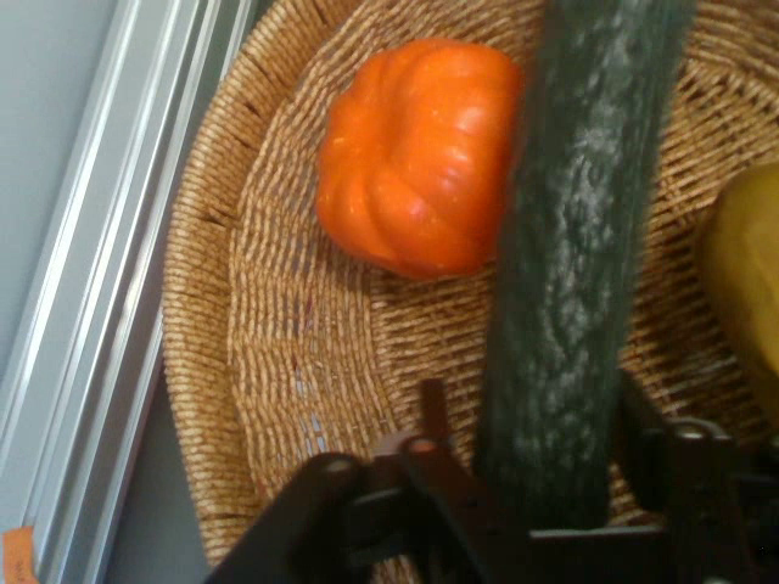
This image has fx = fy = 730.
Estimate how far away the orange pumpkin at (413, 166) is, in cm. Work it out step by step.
True span ≈ 7.2 cm
Endpoints: (393, 272), (438, 39)
Apparent span = sqrt((438 - 393)^2 + (272 - 39)^2) = 237 px
Depth = focal length * true span / apparent span = 730 * 7.2 / 237 = 22.2 cm
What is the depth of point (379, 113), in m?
0.22
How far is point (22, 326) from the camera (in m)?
0.39
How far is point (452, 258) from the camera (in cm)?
22.2
